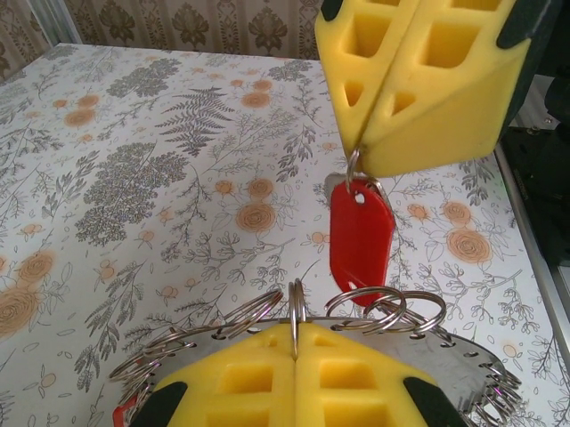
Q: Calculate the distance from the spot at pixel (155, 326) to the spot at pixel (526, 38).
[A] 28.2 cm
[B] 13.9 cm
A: A
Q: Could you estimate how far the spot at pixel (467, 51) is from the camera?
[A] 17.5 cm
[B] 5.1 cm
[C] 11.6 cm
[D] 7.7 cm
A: D
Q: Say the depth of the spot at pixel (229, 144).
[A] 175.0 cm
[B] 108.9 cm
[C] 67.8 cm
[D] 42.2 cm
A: D
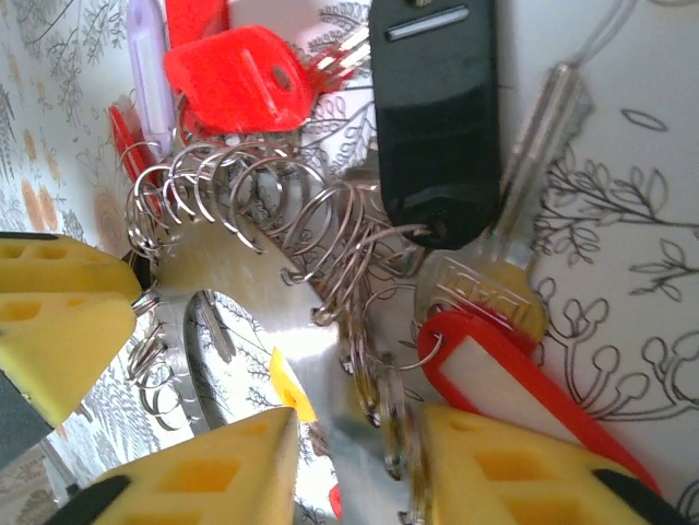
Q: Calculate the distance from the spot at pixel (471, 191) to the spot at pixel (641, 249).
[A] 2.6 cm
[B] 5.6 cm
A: A
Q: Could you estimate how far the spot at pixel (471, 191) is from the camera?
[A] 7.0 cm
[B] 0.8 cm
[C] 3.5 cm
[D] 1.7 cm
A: A
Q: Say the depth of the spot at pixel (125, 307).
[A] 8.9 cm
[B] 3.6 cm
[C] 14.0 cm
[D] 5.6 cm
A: C
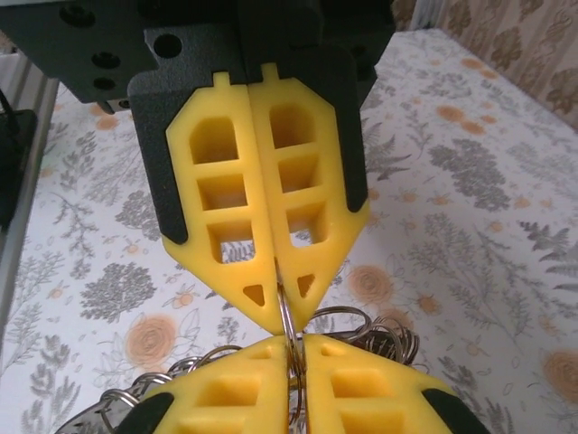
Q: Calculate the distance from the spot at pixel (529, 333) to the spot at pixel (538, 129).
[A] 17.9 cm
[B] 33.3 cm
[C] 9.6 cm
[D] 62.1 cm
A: B
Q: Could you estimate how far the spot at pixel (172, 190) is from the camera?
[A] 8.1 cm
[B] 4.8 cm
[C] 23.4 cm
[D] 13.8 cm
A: A
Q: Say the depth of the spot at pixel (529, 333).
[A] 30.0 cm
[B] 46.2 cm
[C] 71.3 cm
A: A
